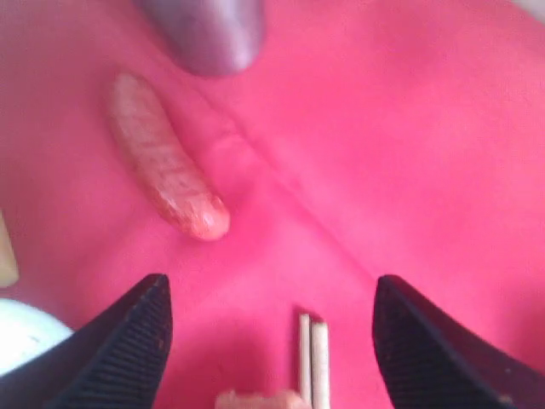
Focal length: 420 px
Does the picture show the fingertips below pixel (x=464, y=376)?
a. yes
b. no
b
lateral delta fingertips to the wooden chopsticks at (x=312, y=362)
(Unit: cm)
1.7 centimetres right.
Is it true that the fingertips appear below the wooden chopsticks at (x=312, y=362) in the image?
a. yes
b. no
b
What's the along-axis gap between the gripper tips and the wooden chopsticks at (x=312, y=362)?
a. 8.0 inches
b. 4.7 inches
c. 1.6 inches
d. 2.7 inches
c
